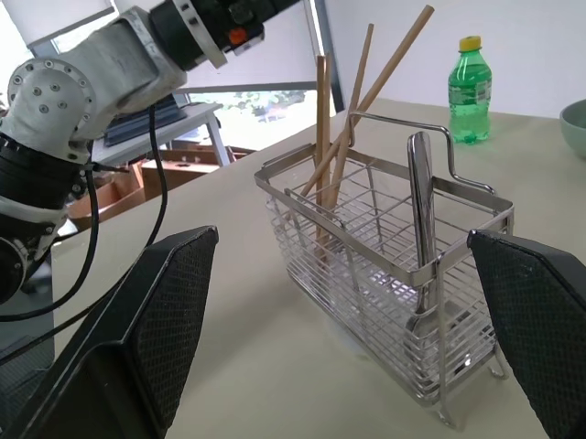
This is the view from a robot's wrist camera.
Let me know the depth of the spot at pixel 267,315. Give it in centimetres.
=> 38.6 centimetres
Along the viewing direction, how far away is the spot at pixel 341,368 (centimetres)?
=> 31.1 centimetres
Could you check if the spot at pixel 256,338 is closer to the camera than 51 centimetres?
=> yes
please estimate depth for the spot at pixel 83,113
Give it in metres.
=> 0.244 metres
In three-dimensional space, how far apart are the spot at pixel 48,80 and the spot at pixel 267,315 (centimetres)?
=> 28.1 centimetres
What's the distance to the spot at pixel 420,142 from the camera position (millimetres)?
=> 226 millimetres
